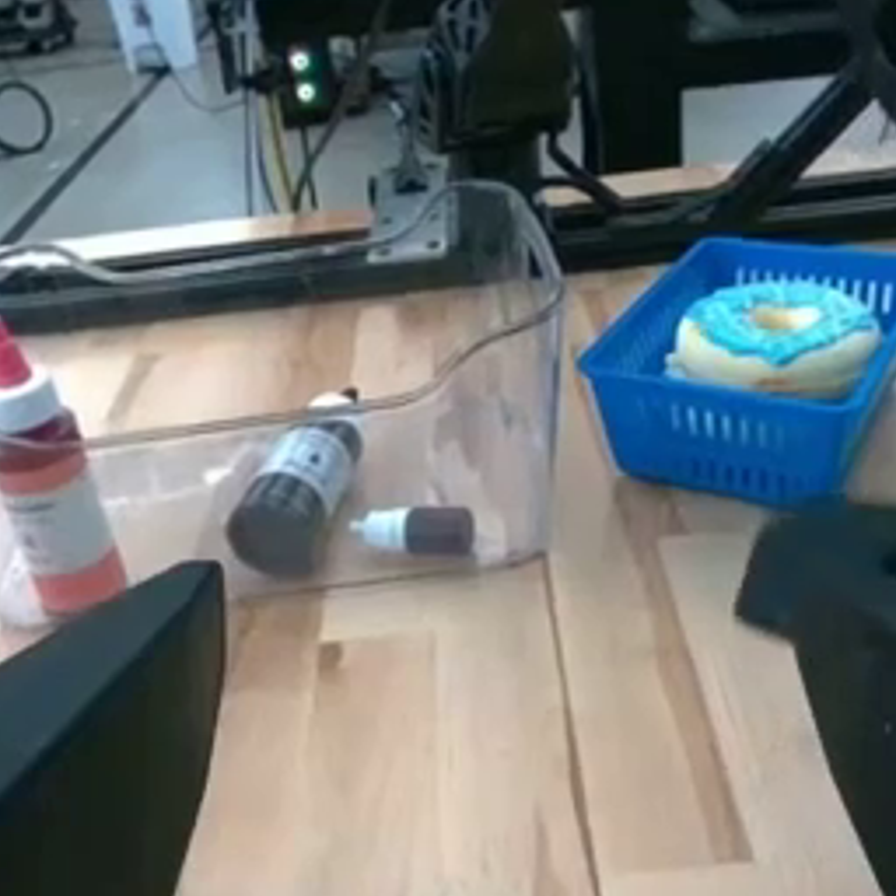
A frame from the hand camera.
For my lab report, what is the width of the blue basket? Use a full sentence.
The blue basket is approximately 11.6 cm in width.
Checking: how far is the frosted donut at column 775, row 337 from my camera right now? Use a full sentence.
The distance between the lens and the frosted donut at column 775, row 337 is 45.2 cm.
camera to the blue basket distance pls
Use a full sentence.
From the look of it, the blue basket is 43.9 cm from the camera.
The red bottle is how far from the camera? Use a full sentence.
The red bottle sits 41.2 cm from the camera.
